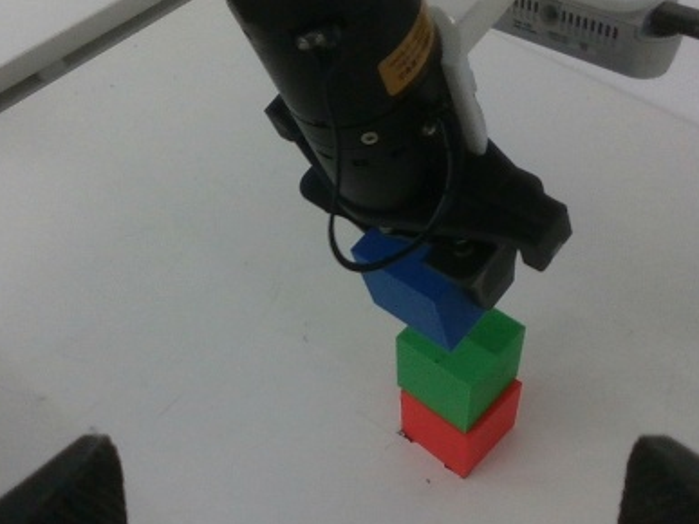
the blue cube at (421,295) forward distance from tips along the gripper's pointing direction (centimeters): 24
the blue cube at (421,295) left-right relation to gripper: right
